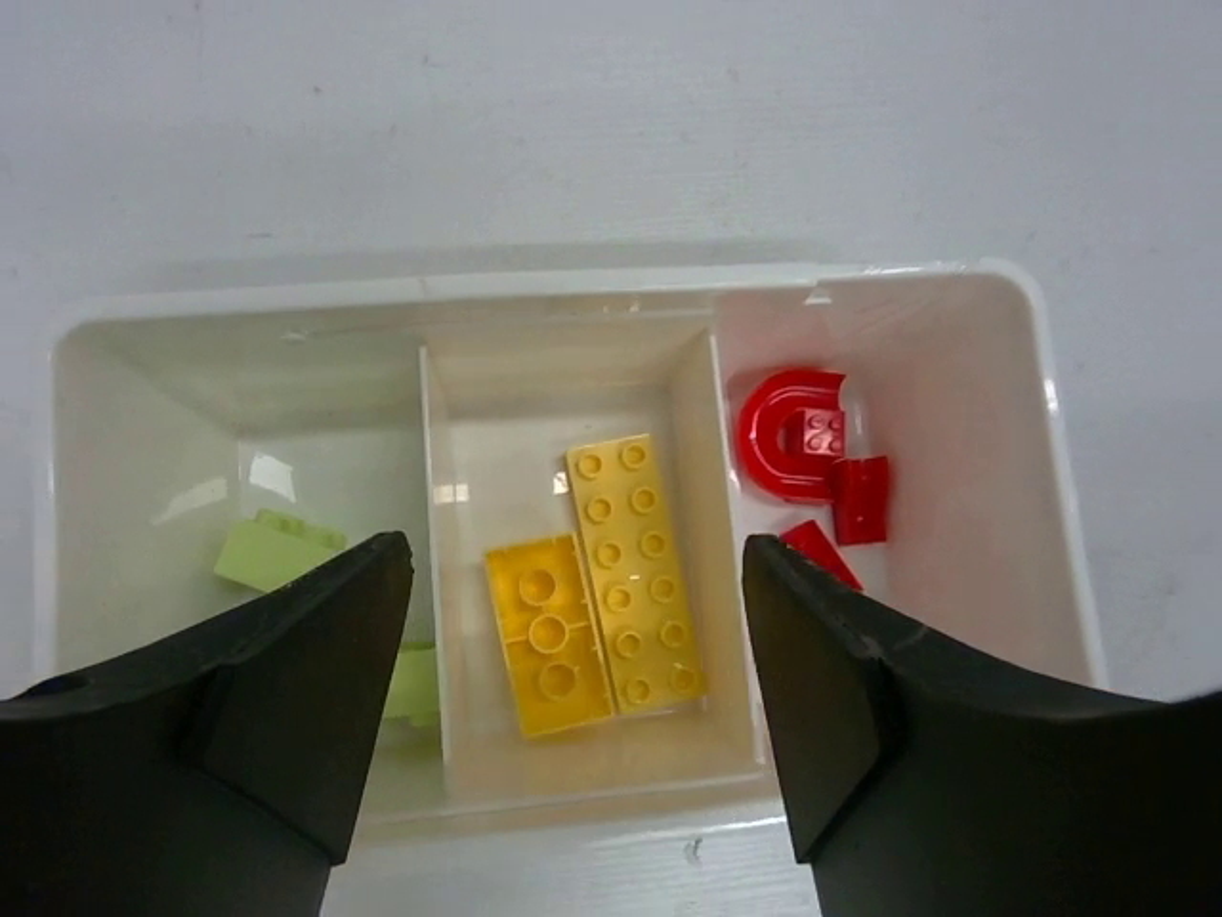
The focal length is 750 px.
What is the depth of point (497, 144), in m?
0.299
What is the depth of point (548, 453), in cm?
27.9
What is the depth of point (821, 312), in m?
0.223
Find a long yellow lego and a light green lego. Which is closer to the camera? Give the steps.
Long yellow lego: pixel (631, 545), depth ≈ 26.4 cm
Light green lego: pixel (413, 696), depth ≈ 23.0 cm
Compare the depths: 23.0 < 26.4
Answer: light green lego
